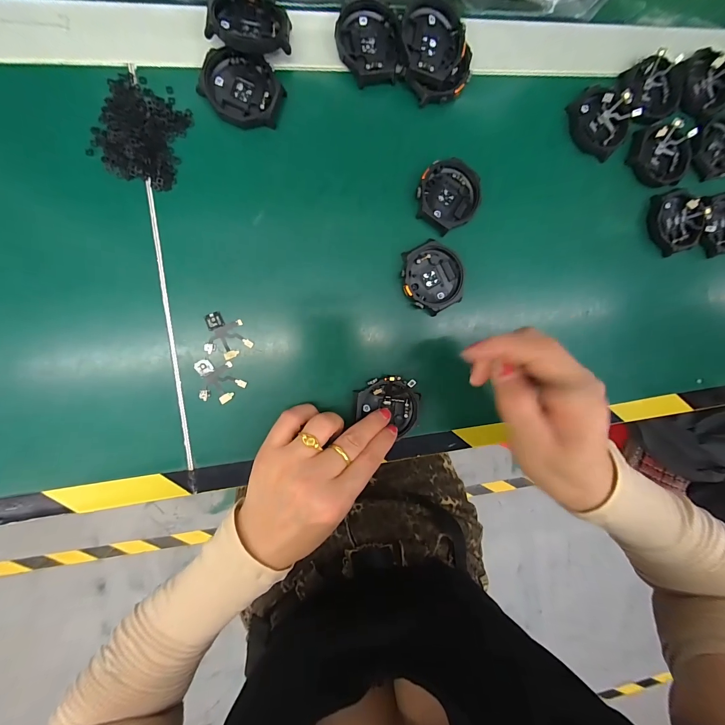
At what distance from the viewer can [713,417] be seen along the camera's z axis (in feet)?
1.676

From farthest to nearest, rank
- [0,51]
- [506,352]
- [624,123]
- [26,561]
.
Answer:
[26,561], [624,123], [0,51], [506,352]

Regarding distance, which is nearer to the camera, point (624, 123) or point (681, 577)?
point (681, 577)

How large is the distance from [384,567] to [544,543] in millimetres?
1240

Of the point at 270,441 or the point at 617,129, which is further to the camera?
the point at 617,129

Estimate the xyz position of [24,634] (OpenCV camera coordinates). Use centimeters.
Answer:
(-106.2, 85.5, 101.7)

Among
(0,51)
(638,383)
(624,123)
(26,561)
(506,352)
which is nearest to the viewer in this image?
(506,352)

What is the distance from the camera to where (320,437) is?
8.32 inches

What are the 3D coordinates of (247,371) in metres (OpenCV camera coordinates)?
(-0.086, 0.007, 0.242)

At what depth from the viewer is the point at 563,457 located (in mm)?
173

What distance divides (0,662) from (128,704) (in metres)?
1.461

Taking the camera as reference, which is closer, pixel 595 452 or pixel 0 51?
pixel 595 452

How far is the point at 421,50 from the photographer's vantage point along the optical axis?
241mm

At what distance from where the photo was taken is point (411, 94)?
0.251 metres

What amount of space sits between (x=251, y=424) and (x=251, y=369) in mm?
42

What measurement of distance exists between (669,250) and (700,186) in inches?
2.92

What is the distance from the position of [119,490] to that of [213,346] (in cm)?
13.3

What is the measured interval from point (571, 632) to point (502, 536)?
1.433 feet

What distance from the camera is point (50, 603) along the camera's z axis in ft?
3.301

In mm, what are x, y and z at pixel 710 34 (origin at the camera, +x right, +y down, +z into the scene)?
(299, -282, 279)

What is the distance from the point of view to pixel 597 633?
3.806 ft

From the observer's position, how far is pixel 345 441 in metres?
0.217

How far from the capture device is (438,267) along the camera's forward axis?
260mm
